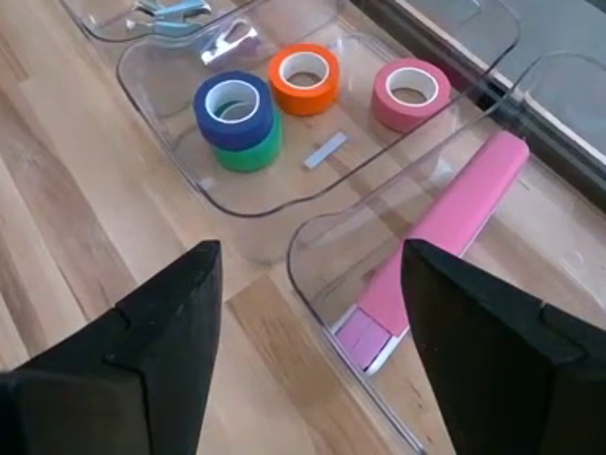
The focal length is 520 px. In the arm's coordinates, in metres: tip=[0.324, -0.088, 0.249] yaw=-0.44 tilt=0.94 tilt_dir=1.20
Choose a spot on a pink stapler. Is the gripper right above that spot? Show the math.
Pink stapler: at (372, 328)
Going straight down, the gripper lands at: (326, 421)
Error right in the image ≈ 0.030 m
Error up in the image ≈ 0.044 m
Image right, in the arm's axes = (cos(yaw), sin(yaw)) = (cos(-0.44), sin(-0.44)) = (0.905, -0.426)
Image up, in the arm's axes = (-sin(yaw), cos(yaw)) = (0.426, 0.905)
Move = error right * image right + error up * image up = 0.030 * (0.905, -0.426) + 0.044 * (0.426, 0.905) = (0.046, 0.027) m
Goal = tip + move = (0.324, -0.088) + (0.046, 0.027) = (0.370, -0.061) m
Distance to move = sqrt(0.046^2 + 0.027^2) = 0.053 m
Lined up (within 0.02 m)? 0.053 >= 0.02, so no
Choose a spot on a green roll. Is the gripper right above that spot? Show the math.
Green roll: at (249, 161)
Going straight down, the gripper lands at: (326, 421)
Error right in the image ≈ -0.050 m
Error up in the image ≈ 0.189 m
Image right, in the arm's axes = (cos(yaw), sin(yaw)) = (cos(-0.44), sin(-0.44)) = (0.905, -0.426)
Image up, in the arm's axes = (-sin(yaw), cos(yaw)) = (0.426, 0.905)
Move = error right * image right + error up * image up = -0.050 * (0.905, -0.426) + 0.189 * (0.426, 0.905) = (0.035, 0.192) m
Goal = tip + move = (0.324, -0.088) + (0.035, 0.192) = (0.359, 0.104) m
Distance to move = sqrt(0.035^2 + 0.192^2) = 0.195 m
Lined up (within 0.02 m)? 0.195 >= 0.02, so no
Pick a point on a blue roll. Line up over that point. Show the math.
Blue roll: at (235, 106)
Going straight down, the gripper lands at: (326, 421)
Error right in the image ≈ -0.059 m
Error up in the image ≈ 0.223 m
Image right, in the arm's axes = (cos(yaw), sin(yaw)) = (cos(-0.44), sin(-0.44)) = (0.905, -0.426)
Image up, in the arm's axes = (-sin(yaw), cos(yaw)) = (0.426, 0.905)
Move = error right * image right + error up * image up = -0.059 * (0.905, -0.426) + 0.223 * (0.426, 0.905) = (0.042, 0.227) m
Goal = tip + move = (0.324, -0.088) + (0.042, 0.227) = (0.366, 0.139) m
Distance to move = sqrt(0.042^2 + 0.227^2) = 0.231 m
Already lined up (within 0.02 m)? 0.231 >= 0.02, so no
